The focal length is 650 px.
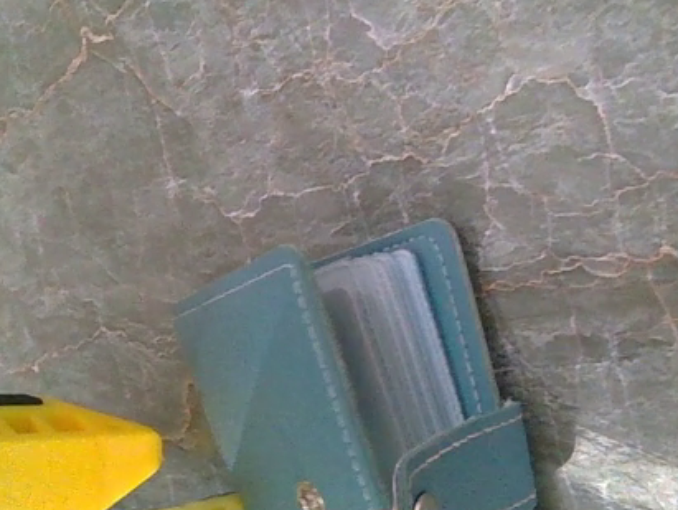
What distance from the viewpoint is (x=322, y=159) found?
6.23 inches

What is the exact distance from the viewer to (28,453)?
0.17 meters

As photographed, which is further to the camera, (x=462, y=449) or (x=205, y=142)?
(x=205, y=142)

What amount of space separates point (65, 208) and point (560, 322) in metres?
0.17

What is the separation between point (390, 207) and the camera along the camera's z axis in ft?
0.49

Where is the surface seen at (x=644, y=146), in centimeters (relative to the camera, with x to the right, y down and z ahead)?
(5.6, -2.0, 11.4)

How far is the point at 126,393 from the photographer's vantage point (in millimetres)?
221

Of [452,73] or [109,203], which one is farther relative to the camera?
[109,203]

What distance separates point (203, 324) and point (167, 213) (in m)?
0.05

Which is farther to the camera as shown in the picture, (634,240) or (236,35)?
(236,35)

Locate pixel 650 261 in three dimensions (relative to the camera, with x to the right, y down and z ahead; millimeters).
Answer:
(59, 1, 116)

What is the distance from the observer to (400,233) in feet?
0.47

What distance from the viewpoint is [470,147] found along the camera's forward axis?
0.442ft

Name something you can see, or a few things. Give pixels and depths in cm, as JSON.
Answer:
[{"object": "teal card holder", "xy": [287, 393], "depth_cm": 13.9}]

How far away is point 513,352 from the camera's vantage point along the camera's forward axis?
0.442 feet

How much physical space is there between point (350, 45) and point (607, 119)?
61 mm

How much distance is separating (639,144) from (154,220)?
0.452 feet

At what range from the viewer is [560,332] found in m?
0.13
